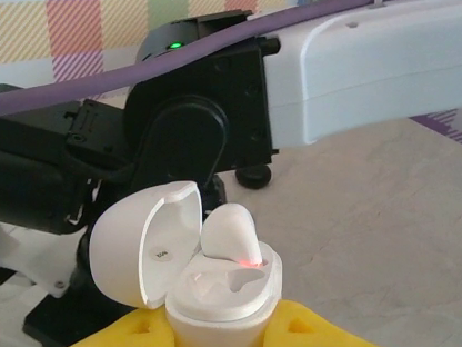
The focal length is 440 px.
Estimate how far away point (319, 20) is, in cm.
19.3
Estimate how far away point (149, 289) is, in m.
0.084
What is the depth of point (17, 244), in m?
0.288
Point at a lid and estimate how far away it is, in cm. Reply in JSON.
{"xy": [126, 260], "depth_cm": 7.9}
